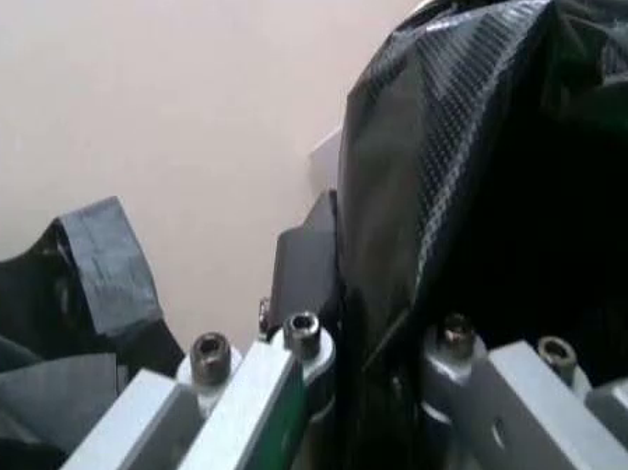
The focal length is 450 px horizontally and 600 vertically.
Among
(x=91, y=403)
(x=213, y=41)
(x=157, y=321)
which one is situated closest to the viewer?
(x=91, y=403)

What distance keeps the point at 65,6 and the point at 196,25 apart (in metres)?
0.213

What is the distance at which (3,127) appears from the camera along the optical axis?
0.453m

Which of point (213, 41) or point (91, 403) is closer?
point (91, 403)

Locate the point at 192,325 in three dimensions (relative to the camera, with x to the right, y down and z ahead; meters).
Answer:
(-0.146, 0.081, 0.545)

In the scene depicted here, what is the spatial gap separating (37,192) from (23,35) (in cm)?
14.6

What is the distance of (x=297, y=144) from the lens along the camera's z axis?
2.704ft

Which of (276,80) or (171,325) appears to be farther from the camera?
(276,80)

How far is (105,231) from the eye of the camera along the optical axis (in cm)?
42.0

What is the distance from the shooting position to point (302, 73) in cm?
92.1

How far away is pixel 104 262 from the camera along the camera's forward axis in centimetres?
39.9

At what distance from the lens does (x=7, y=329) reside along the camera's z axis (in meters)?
0.364

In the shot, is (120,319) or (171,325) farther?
(171,325)

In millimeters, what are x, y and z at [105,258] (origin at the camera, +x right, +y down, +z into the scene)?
(-186, 15, 403)

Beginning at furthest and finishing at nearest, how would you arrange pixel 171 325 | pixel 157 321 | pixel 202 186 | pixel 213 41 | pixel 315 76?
1. pixel 315 76
2. pixel 213 41
3. pixel 202 186
4. pixel 171 325
5. pixel 157 321

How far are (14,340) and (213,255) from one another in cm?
26.7

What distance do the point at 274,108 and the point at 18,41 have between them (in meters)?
0.406

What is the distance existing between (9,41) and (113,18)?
14.6 cm

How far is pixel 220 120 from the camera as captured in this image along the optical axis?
69.5 centimetres

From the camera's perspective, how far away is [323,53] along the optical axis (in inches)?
39.80

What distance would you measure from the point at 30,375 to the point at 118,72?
347 mm

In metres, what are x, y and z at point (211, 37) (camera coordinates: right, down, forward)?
(-0.169, -0.246, 0.744)

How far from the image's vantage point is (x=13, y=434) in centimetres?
29.6
